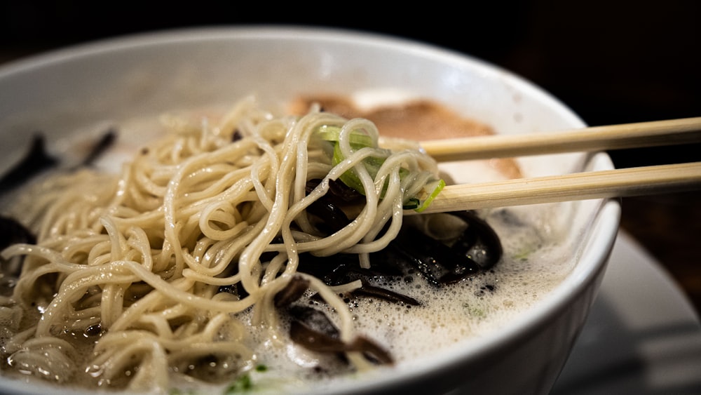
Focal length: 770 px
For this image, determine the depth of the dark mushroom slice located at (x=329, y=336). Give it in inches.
Around 7.6 inches.
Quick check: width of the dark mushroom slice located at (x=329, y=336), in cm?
Around 0.7 centimetres.
